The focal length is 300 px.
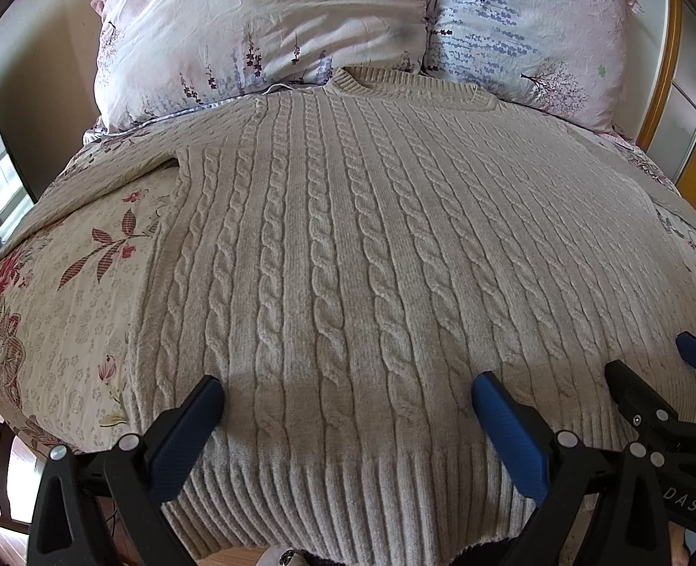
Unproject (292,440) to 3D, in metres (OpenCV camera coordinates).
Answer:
(-0.021, 0.057, 0.097)

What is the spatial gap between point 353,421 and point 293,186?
0.491 ft

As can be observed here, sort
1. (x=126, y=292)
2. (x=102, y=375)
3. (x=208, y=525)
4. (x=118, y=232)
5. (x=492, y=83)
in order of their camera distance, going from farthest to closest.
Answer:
1. (x=492, y=83)
2. (x=118, y=232)
3. (x=126, y=292)
4. (x=102, y=375)
5. (x=208, y=525)

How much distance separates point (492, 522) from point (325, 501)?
0.220 feet

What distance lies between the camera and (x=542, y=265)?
146mm

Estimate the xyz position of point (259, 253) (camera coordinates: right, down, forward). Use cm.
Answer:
(-4.7, -1.6, 15.4)

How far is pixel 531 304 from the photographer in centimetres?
13.1

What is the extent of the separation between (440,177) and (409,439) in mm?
173

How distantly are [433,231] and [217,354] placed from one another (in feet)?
0.423

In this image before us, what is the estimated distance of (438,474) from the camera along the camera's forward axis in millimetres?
88

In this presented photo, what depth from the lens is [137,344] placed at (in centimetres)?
12.1

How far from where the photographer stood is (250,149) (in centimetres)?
22.7

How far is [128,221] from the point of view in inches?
7.28

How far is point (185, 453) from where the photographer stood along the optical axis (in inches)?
2.81

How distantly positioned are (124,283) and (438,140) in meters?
0.272

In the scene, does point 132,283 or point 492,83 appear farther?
point 492,83

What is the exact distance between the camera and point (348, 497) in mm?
85

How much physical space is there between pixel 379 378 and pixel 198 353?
0.080 metres

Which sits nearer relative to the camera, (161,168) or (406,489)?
(406,489)

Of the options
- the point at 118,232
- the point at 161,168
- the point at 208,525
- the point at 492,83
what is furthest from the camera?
the point at 492,83

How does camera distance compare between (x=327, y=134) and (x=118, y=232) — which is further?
(x=327, y=134)

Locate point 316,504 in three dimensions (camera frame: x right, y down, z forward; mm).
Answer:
(-11, 78, 84)

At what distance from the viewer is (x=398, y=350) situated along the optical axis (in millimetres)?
119
